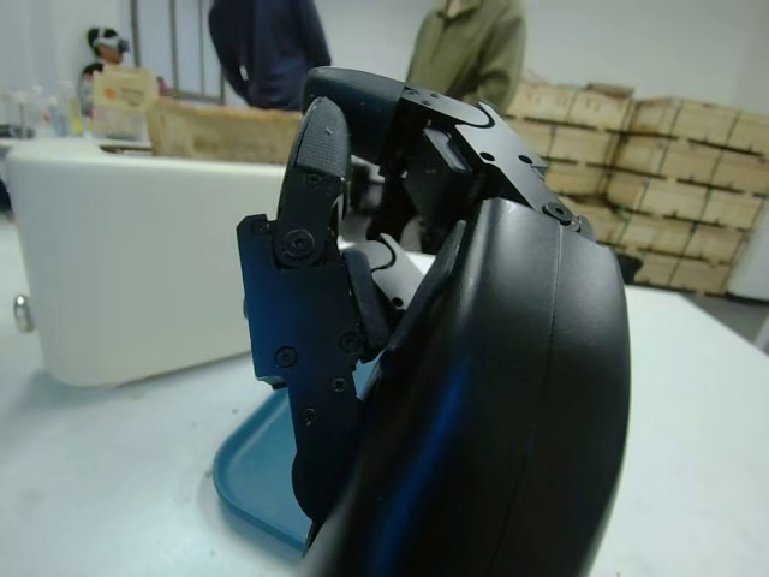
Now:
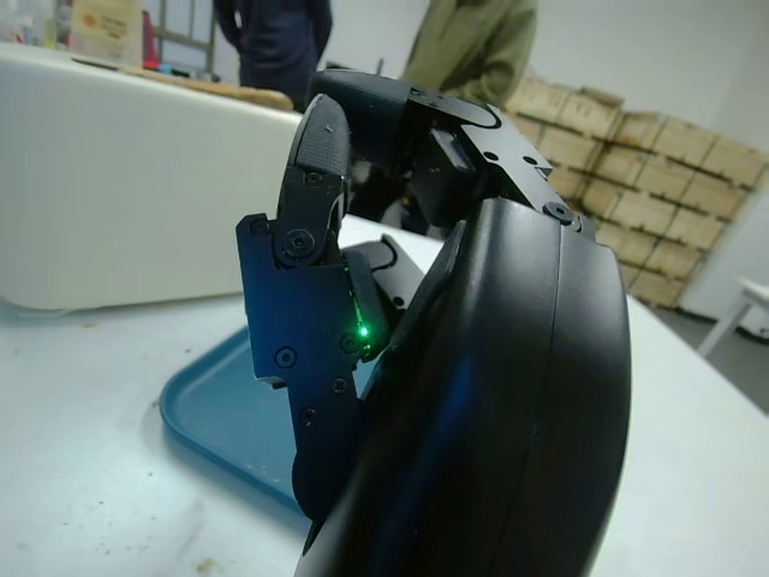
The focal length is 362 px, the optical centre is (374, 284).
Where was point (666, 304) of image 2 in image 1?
[713, 291]
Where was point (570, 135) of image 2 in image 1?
[583, 131]
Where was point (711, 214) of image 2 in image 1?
[747, 192]
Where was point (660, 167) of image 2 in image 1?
[683, 151]
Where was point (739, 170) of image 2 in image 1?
[767, 142]
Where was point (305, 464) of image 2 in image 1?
on the gripper
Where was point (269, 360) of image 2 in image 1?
on the gripper
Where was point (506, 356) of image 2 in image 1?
on the gripper
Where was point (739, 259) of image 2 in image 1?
out of view
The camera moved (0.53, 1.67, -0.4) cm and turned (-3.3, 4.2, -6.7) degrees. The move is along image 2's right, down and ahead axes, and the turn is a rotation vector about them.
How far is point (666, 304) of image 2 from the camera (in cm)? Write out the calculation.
Match in image 1: (713, 291)
Lens distortion: small
With the camera's turn undone = (713, 291) rotated by (3.3, -4.2, 6.7) degrees = (664, 306)
Shift in x = 664 - 666 = -2 px, too small to triangulate
Estimated depth: about 298.1 cm
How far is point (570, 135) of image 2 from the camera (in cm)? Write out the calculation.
Match in image 1: (583, 131)
Lens distortion: small
With the camera's turn undone = (583, 131) rotated by (3.3, -4.2, 6.7) degrees = (571, 136)
Shift in x = 571 - 570 = 1 px, too small to triangulate
Estimated depth: about 260.7 cm
